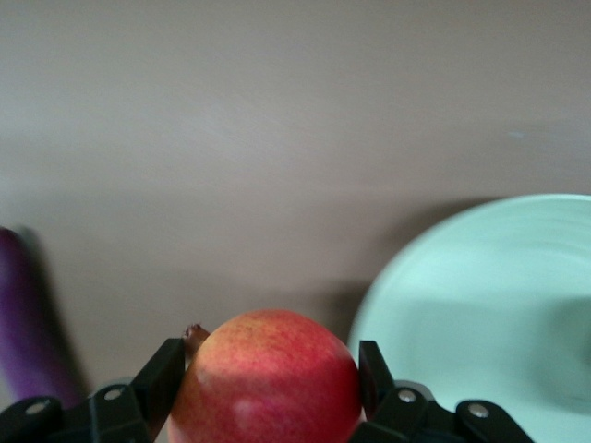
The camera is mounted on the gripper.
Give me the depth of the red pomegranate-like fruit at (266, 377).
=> It's 120 mm away.
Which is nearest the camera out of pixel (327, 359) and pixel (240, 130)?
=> Pixel (327, 359) is in front.
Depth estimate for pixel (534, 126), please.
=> Estimated at 216 mm.
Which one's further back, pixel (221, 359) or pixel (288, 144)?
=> Pixel (288, 144) is deeper.
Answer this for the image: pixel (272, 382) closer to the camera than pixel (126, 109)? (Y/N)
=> Y
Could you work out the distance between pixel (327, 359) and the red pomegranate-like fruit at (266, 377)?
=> That's roughly 25 mm.
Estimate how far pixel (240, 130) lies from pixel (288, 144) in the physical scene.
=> ~35 mm
